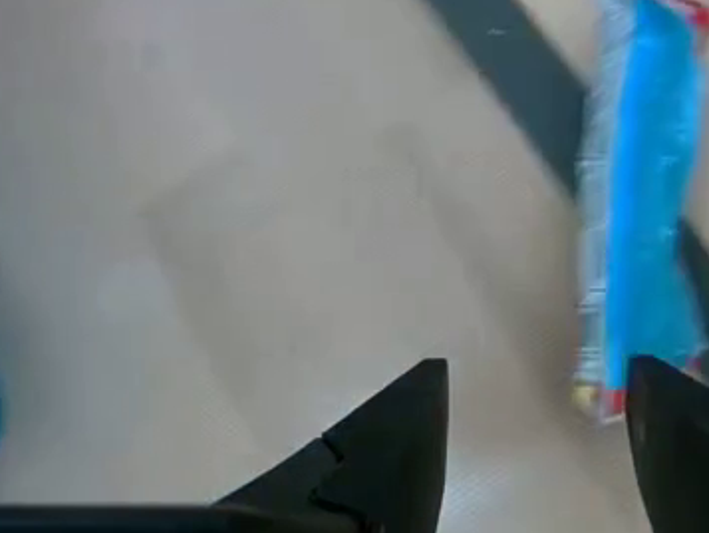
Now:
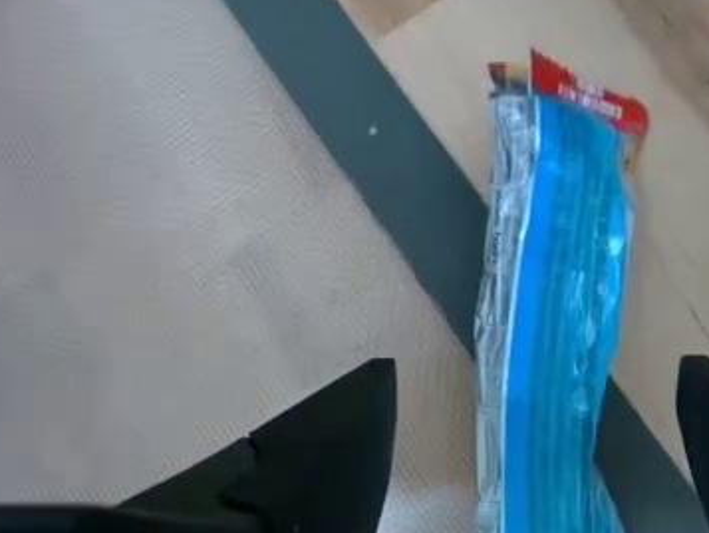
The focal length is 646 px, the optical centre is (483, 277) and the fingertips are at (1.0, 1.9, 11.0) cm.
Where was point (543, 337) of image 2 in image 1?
[639, 163]
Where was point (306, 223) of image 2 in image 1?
[441, 104]
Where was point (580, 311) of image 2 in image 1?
[666, 151]
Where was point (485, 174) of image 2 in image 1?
[587, 55]
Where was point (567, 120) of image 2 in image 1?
[653, 11]
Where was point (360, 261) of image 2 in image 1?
[485, 131]
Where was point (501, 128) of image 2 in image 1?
[602, 14]
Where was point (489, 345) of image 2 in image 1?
[591, 178]
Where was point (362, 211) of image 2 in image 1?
[486, 92]
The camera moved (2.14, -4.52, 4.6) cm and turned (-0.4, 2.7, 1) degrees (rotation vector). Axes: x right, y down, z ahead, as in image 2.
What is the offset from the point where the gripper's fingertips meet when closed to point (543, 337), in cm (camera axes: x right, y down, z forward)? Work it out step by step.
Same point in image 1: (639, 163)
Lens distortion: small
Corrected for the turn = (639, 163) rotated by (0.4, -2.7, -1) degrees = (605, 157)
Shift in y = 157 − 337 = -180 px
Pixels from centre = 157 − 277 = -120 px
Depth = (focal length × move down − pixels from centre × move ahead) ÷ shift = (646 × (-4.52) − (-120) × 4.6) ÷ (-180) = (-2919.92 − (-552)) ÷ (-180) = -2367.92 ÷ (-180) = 13.2 cm
Right of the camera = (x − centre x) × depth ÷ focal length = (543 − 483) × 13.2 ÷ 646 = 1.2 cm
Down from the camera = (y − centre y) × depth ÷ focal length = (337 − 277) × 13.2 ÷ 646 = 1.2 cm
Offset = (right, down, depth) − fingertips = (1.2, 1.2, 13.2) − (1.0, 1.9, 11.0) = (0.2, -0.7, 2.2) cm
Between the fingers? no
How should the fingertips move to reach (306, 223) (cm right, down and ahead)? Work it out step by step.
Same point in image 1: (441, 104)
Lens distortion: small
Corrected for the turn = (441, 104) rotated by (0.4, -2.7, -1) degrees = (407, 99)
Shift in y = 99 − 223 = -124 px
Pixels from centre = 99 − 277 = -178 px
Depth = (focal length × move down − pixels from centre × move ahead) ÷ shift = (646 × (-4.52) − (-178) × 4.6) ÷ (-124) = (-2919.92 − (-818.8)) ÷ (-124) = -2101.12 ÷ (-124) = 16.9 cm
Right of the camera = (x − centre x) × depth ÷ focal length = (306 − 483) × 16.9 ÷ 646 = -4.6 cm
Down from the camera = (y − centre y) × depth ÷ focal length = (223 − 277) × 16.9 ÷ 646 = -1.4 cm
Offset = (right, down, depth) − fingertips = (-4.6, -1.4, 16.9) − (1.0, 1.9, 11.0) = (-5.6, -3.3, 5.9) cm
Between the fingers? no
